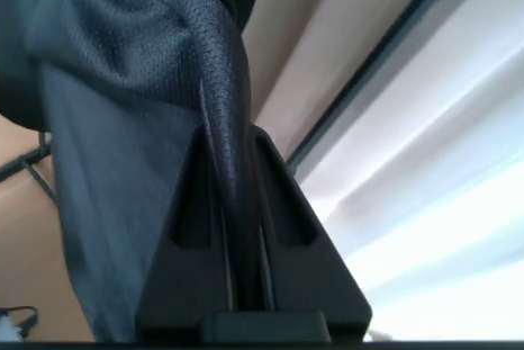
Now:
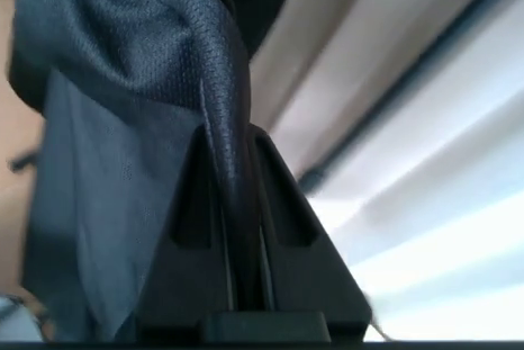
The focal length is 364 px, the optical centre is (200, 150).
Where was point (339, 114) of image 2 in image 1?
[312, 112]
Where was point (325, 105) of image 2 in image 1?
[299, 104]
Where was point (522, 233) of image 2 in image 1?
[490, 220]
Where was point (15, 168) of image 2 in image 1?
out of view
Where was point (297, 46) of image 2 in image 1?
[268, 47]
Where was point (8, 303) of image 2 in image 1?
out of view
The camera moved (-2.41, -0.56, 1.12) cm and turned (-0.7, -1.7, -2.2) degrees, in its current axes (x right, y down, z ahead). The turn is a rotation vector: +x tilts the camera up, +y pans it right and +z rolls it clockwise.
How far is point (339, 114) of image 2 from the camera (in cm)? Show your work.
Same point in image 1: (312, 112)
Lens distortion: small
With the camera's turn undone = (312, 112) rotated by (0.7, 1.7, 2.2) degrees = (326, 112)
Disparity in x = 326 − 339 = -13 px
Pixels from centre = 326 − 200 = 126 px
Depth = (focal length × move right − pixels from centre × move ahead) ÷ disparity = (364 × (-2.41) − 126 × 1.12) ÷ (-13) = (-877.24 − 141.12) ÷ (-13) = -1018.36 ÷ (-13) = 78.3 cm
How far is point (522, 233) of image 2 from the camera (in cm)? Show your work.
Same point in image 1: (490, 220)
Lens distortion: too large to triangulate
Depth ≈ 68.0 cm
